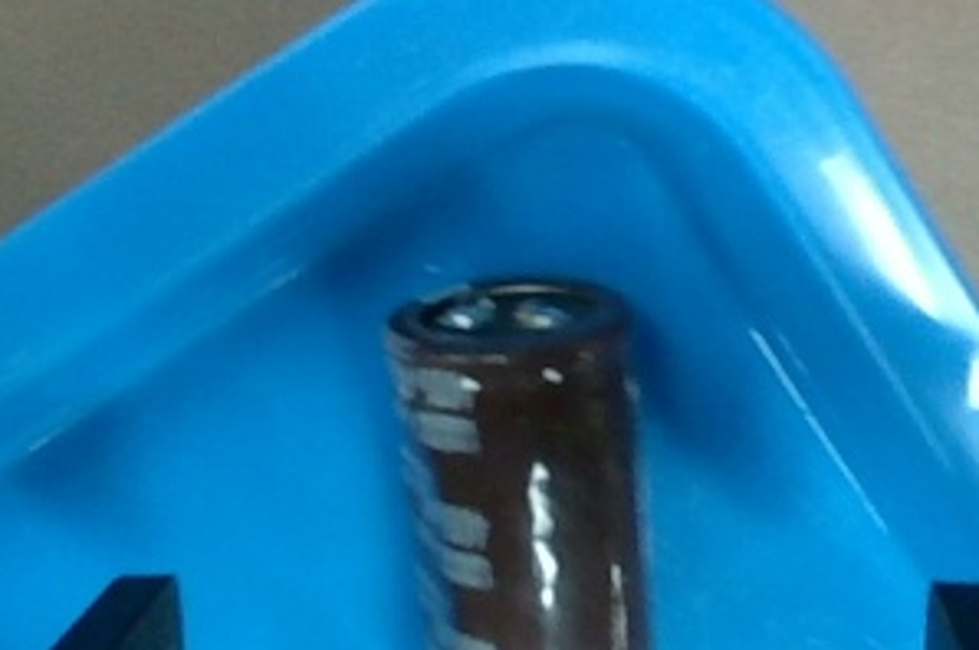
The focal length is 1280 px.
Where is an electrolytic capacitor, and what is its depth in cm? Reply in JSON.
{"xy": [527, 553], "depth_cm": 14.5}
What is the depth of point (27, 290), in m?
0.130
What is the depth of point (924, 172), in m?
0.168
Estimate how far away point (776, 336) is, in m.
0.167
